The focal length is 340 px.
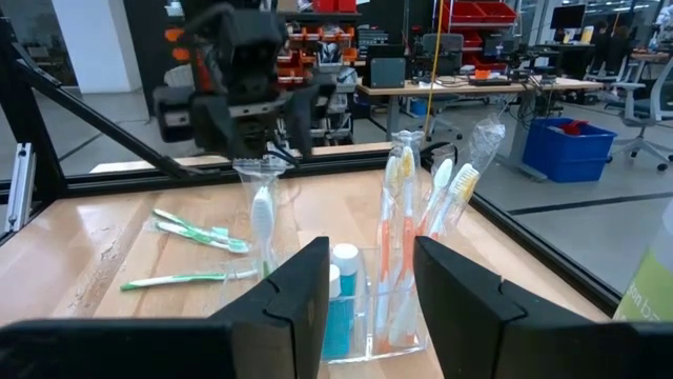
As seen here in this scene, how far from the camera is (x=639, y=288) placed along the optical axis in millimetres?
160

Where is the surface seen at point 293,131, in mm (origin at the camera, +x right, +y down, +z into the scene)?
(-48, -63, 358)

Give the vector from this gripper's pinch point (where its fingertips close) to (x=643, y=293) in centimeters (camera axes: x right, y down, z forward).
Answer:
(13.1, 2.9, 4.8)

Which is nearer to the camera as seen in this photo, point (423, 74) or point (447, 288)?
point (447, 288)

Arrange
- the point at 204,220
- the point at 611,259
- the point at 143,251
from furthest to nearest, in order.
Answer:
the point at 611,259
the point at 204,220
the point at 143,251

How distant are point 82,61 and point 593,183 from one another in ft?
19.865

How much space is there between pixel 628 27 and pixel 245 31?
18.501 ft

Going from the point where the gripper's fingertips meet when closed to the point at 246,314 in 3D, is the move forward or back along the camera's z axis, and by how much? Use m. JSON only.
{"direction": "back", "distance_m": 0.049}

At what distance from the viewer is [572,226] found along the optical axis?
215.8 cm

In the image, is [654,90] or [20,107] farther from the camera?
[654,90]

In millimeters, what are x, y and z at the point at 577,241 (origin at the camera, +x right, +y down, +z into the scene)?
(1410, 299, 1997)

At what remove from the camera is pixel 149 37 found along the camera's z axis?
3450mm

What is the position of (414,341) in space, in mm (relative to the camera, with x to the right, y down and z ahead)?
(71, 143, 322)

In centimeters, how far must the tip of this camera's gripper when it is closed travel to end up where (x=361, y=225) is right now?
42.2

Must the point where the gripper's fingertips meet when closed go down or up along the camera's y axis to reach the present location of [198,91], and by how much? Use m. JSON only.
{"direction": "up", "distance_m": 0.109}

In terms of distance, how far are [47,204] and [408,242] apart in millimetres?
636

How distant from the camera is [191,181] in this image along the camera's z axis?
2.159 ft

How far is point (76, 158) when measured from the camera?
118.17 inches

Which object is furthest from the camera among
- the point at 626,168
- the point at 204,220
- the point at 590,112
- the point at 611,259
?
the point at 590,112

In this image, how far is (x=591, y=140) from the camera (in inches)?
104.57

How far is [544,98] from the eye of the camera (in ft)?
9.165

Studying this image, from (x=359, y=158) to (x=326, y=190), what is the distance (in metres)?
0.161

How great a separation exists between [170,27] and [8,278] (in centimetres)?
261.5

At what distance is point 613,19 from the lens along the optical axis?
424.0 centimetres

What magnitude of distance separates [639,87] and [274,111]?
155.39 inches

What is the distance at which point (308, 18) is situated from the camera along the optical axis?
7.004ft

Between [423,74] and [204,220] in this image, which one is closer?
[204,220]
